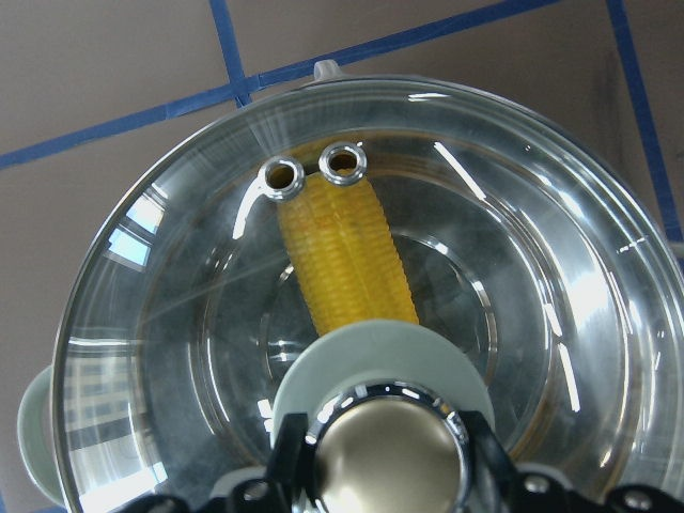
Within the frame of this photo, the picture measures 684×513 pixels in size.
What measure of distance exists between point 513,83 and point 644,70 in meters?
0.081

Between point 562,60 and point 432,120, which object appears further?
point 562,60

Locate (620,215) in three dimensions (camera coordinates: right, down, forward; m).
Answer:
(0.099, -0.014, 0.180)

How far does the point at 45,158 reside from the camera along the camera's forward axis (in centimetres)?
32.3

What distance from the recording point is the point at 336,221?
0.728 feet

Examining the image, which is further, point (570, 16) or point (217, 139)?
point (570, 16)

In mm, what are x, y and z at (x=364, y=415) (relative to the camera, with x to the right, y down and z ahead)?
(4, 43, 130)

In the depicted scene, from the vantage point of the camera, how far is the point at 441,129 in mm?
197

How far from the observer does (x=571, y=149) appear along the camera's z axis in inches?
7.01

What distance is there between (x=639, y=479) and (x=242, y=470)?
0.594 ft

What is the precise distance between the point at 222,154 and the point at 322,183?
1.84 inches

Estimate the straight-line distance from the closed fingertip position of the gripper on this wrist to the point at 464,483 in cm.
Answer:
3.6

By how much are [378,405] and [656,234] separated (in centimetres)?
11.9

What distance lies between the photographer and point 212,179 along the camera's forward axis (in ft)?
0.656

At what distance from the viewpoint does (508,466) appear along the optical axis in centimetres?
12.1

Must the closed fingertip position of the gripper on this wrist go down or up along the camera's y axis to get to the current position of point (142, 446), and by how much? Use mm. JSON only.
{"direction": "down", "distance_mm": 22}

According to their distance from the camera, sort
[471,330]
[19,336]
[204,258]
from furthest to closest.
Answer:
1. [19,336]
2. [471,330]
3. [204,258]

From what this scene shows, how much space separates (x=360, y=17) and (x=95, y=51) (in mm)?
173

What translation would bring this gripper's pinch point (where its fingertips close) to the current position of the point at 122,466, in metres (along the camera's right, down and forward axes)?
(-0.101, 0.025, 0.037)

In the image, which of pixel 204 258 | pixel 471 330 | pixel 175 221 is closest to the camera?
pixel 175 221

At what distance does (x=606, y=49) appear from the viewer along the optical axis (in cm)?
30.6

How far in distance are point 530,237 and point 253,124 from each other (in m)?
0.133

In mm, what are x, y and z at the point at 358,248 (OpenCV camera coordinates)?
(4, -2, 223)

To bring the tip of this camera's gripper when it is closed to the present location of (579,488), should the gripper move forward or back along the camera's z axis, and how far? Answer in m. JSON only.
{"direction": "forward", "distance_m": 0.051}

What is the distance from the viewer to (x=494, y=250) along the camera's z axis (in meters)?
0.249

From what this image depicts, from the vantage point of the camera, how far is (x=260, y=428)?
0.849 feet

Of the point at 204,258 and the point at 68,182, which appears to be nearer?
the point at 204,258
